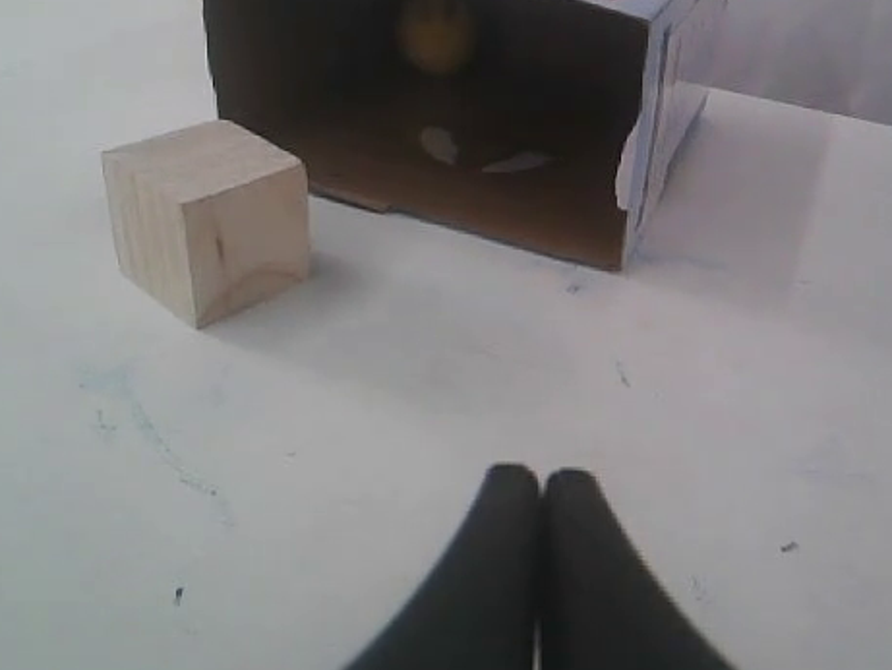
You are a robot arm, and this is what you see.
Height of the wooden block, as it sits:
6.3 centimetres
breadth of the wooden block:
8.7 centimetres
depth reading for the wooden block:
39.3 centimetres
